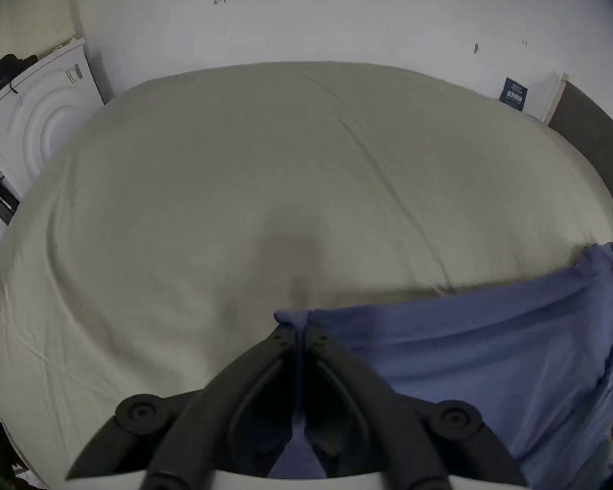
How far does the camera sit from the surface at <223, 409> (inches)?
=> 1.9 inches.
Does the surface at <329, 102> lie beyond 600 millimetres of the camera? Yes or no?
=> No.
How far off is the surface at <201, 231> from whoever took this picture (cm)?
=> About 18.5 centimetres from the camera.
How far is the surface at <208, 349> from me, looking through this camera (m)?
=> 0.135 metres from the camera.
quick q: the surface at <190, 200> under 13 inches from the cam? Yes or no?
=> Yes.
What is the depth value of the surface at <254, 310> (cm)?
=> 15.1 centimetres from the camera.
